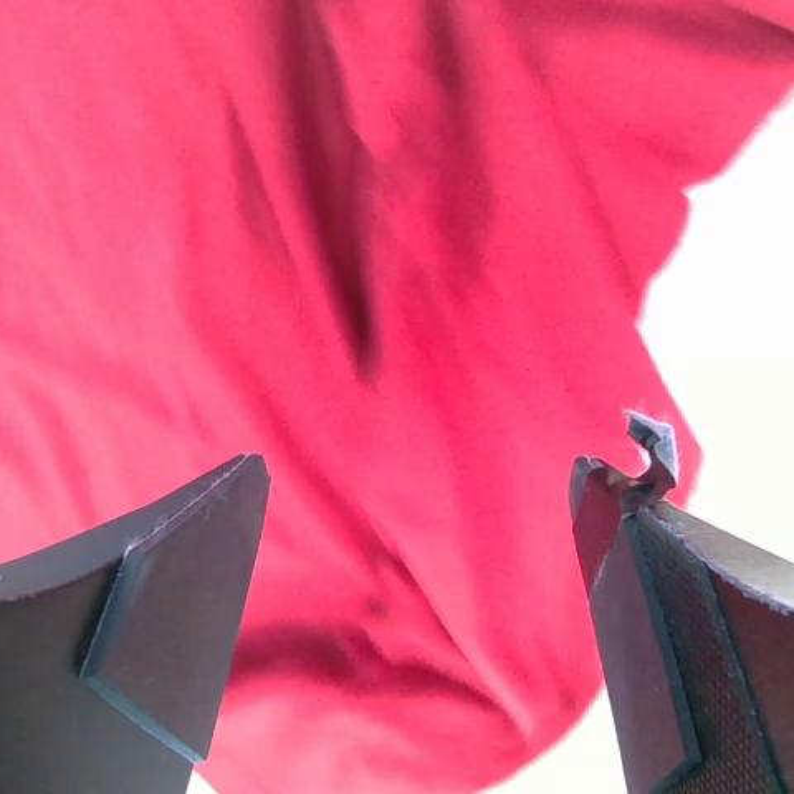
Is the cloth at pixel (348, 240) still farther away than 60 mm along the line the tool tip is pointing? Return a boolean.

true

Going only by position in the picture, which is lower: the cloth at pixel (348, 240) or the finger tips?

The finger tips are lower in the picture.

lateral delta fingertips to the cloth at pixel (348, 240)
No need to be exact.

The TCP must translate sideways to align with the cloth at pixel (348, 240), by 0.02 m left.

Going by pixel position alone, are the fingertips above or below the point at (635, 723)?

The fingertips appear above the point at (635, 723) in the photo.

